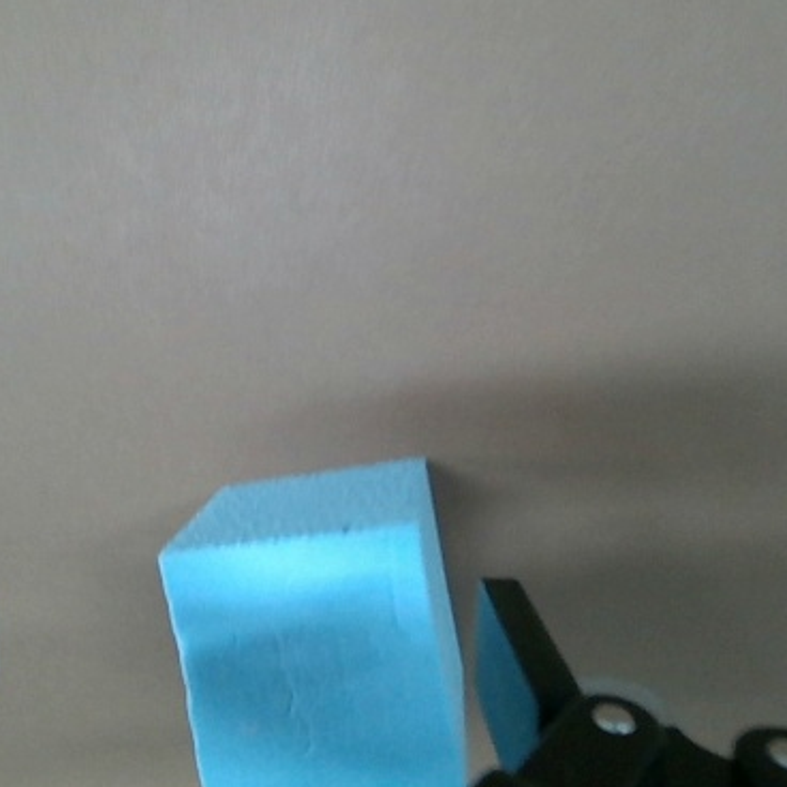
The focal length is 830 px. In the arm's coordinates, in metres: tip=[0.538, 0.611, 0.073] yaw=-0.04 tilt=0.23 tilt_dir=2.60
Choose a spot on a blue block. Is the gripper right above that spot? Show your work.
Blue block: pixel (313, 644)
Where the gripper would land: (248, 585)
Offset right in the image ~ 0.012 m
Offset up in the image ~ -0.012 m
Image right, in the arm's axes = (cos(yaw), sin(yaw)) = (cos(-0.04), sin(-0.04)) = (0.999, -0.040)
Image up, in the arm's axes = (-sin(yaw), cos(yaw)) = (0.040, 0.999)
Move = offset right * image right + offset up * image up = 0.012 * (0.999, -0.040) + (-0.012) * (0.040, 0.999) = (0.012, -0.012) m
Target = tip + move = (0.538, 0.611) + (0.012, -0.012) = (0.550, 0.599) m
Distance to move = sqrt(0.012**2 + (-0.012)**2) = 0.017 m
Lined up (within 0.02 m)? 0.017 < 0.02, so yes
